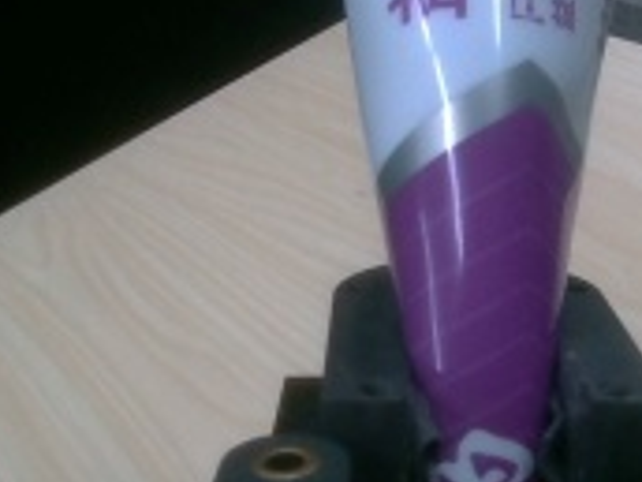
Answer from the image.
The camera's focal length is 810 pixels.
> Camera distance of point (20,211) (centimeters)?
52.6 cm
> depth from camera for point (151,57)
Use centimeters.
63.9 cm
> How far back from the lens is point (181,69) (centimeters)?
65.4 cm
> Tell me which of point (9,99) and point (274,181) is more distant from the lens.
Point (9,99)
